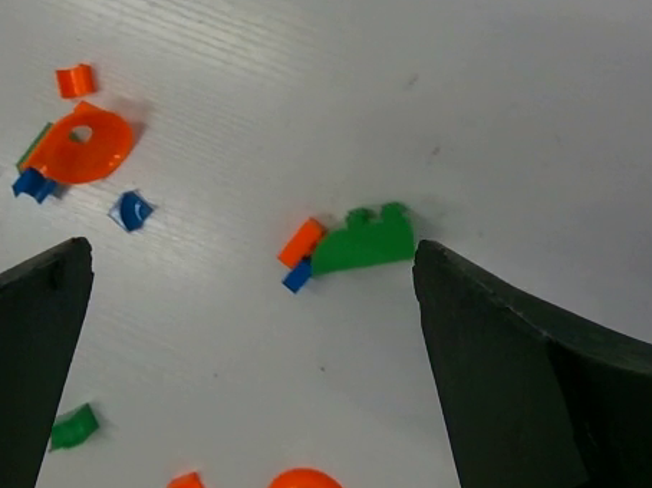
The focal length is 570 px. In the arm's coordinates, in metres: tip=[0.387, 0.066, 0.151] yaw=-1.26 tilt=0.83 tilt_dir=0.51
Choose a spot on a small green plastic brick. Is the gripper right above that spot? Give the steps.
Small green plastic brick: pixel (371, 241)
Spot straight below the gripper: (318, 200)
Gap right in the picture ≈ 0.028 m
Gap up in the picture ≈ -0.015 m
Picture right, in the arm's axes = (cos(yaw), sin(yaw)) = (cos(-1.26), sin(-1.26)) = (0.306, -0.952)
Picture up, in the arm's axes = (-sin(yaw), cos(yaw)) = (0.952, 0.306)
Move = gap right × picture right + gap up × picture up = 0.028 × (0.306, -0.952) + (-0.015) × (0.952, 0.306) = (-0.006, -0.031) m
New position = tip + move = (0.387, 0.066) + (-0.006, -0.031) = (0.381, 0.035) m
Distance to move = √((-0.006)² + (-0.031)²) = 0.032 m
Lined up (within 0.02 m)? 0.032 ≥ 0.02, so no
